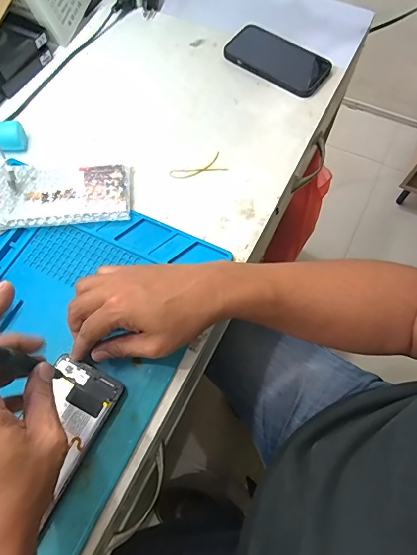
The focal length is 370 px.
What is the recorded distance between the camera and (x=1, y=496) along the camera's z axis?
8.40 inches

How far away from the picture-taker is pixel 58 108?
1.752 feet

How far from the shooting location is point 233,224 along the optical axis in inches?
17.91

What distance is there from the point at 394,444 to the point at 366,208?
114.7 centimetres

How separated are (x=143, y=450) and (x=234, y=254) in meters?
0.229

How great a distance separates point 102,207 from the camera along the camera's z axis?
0.443 meters

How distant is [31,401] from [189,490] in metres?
0.832

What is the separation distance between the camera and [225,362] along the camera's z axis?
2.002ft

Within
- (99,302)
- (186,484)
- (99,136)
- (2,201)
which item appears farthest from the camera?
(186,484)

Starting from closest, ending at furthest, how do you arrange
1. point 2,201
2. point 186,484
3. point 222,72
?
point 2,201 → point 222,72 → point 186,484

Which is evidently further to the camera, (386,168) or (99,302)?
(386,168)

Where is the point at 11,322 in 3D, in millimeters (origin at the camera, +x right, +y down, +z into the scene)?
(-212, 49, 398)

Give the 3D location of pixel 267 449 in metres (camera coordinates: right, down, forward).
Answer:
(0.089, 0.259, 0.559)

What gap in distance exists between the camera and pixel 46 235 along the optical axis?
446 millimetres

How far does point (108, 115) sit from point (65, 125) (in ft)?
0.200

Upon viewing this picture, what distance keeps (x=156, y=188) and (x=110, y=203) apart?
0.208 feet

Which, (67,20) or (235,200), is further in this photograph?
(67,20)

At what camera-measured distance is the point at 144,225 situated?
449mm

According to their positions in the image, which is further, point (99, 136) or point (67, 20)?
point (67, 20)

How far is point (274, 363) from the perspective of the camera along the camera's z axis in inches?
22.08

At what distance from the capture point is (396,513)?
24.7 cm

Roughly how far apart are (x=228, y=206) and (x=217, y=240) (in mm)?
53

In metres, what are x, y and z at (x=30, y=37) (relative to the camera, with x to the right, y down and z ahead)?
(-0.268, -0.361, 0.565)
